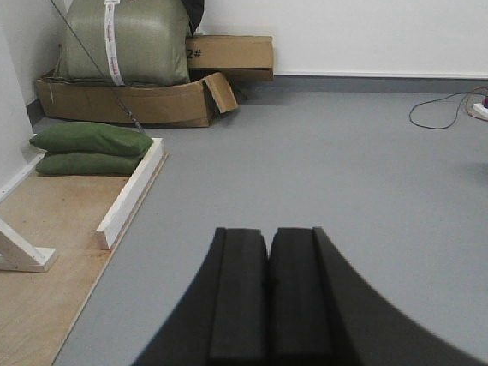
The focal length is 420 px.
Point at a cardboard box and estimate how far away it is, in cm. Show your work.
Pixel: (189, 105)
Endpoints: (41, 103), (235, 99)
Apparent size = √((235 − 41)² + (103 − 99)²) = 194 px
Physical size ≈ 101.4 cm
Depth = focal length × physical size / apparent size = 420 × 101.4 / 194 = 219.5 cm
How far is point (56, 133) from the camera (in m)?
1.784
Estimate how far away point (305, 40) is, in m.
2.569
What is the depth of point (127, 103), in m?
2.171
